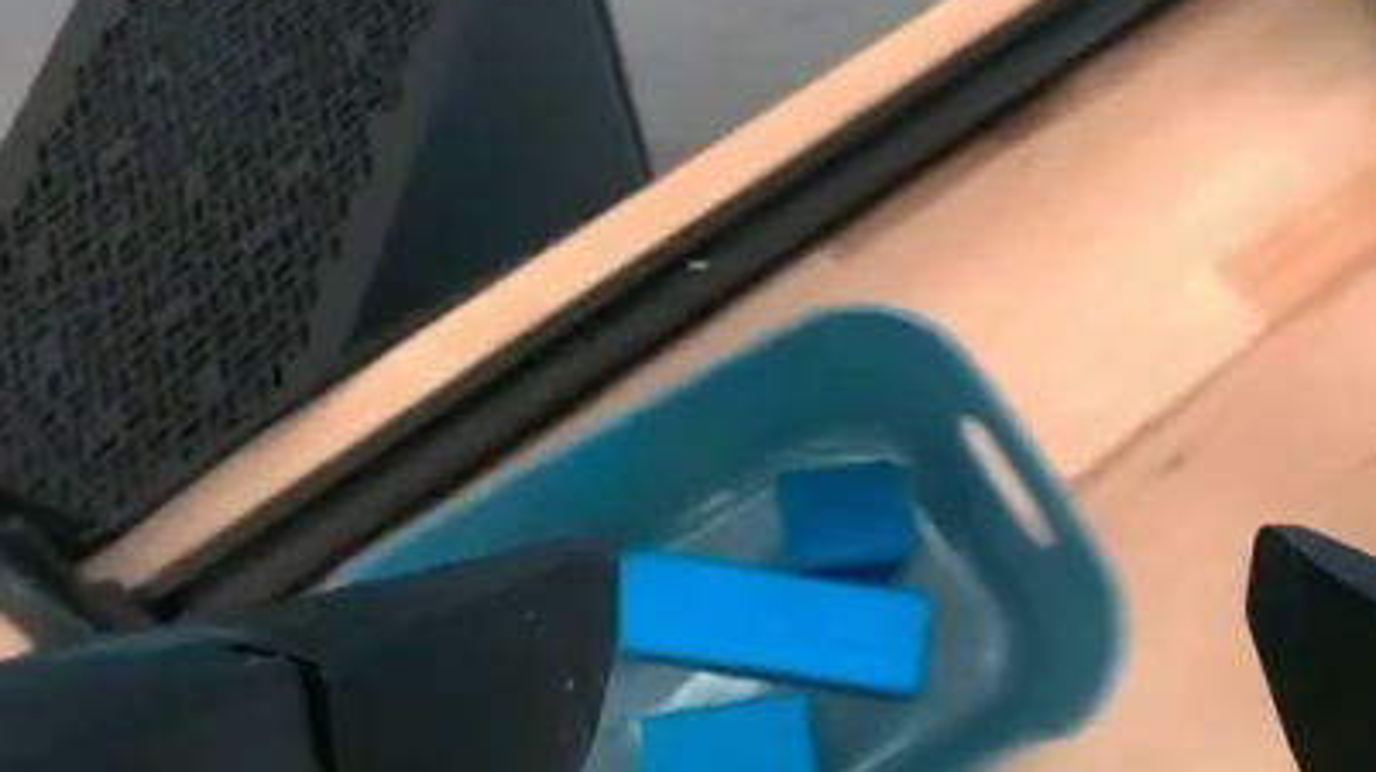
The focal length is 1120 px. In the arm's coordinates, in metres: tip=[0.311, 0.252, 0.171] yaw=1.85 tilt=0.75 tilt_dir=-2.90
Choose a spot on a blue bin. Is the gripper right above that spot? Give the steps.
Blue bin: at (1044, 533)
Spot straight below the gripper: (858, 745)
Offset right in the image ≈ 0.043 m
Offset up in the image ≈ 0.044 m
Image right, in the arm's axes = (cos(yaw), sin(yaw)) = (cos(1.85), sin(1.85)) = (-0.276, 0.961)
Image up, in the arm's axes = (-sin(yaw), cos(yaw)) = (-0.961, -0.276)
Move = offset right × image right + offset up × image up = 0.043 × (-0.276, 0.961) + 0.044 × (-0.961, -0.276) = (-0.054, 0.029) m
New position = tip + move = (0.311, 0.252) + (-0.054, 0.029) = (0.257, 0.281) m
Distance to move = √((-0.054)² + 0.029²) = 0.061 m
Lined up (within 0.02 m)? 0.061 ≥ 0.02, so no
